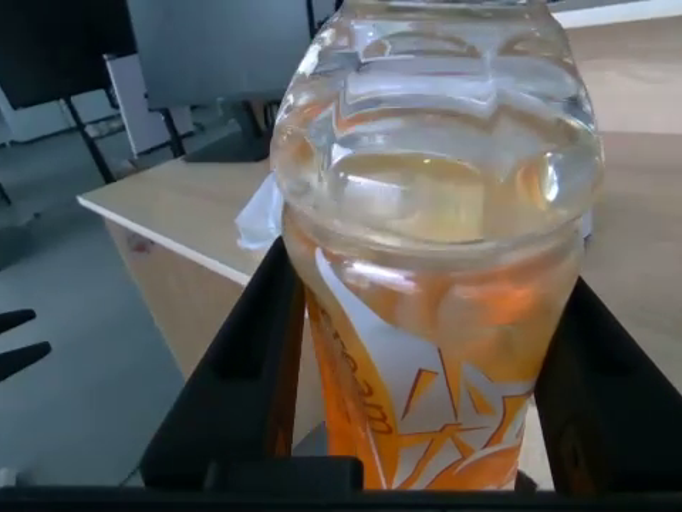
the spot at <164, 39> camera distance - 1.083 meters
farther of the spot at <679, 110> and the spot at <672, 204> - the spot at <679, 110>
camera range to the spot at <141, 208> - 0.904 meters
